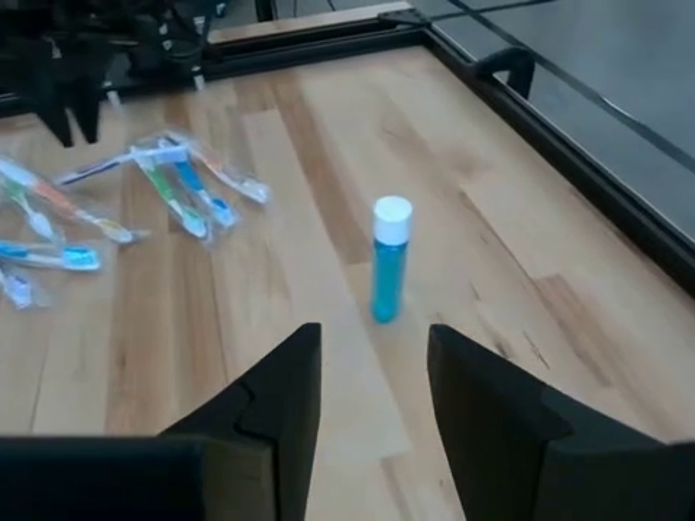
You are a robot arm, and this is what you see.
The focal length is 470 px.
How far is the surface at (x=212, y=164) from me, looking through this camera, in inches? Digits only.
18.6
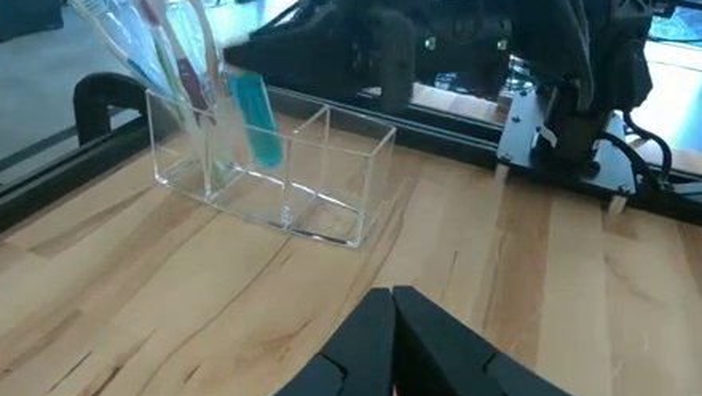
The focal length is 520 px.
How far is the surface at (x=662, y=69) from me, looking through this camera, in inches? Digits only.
150.3
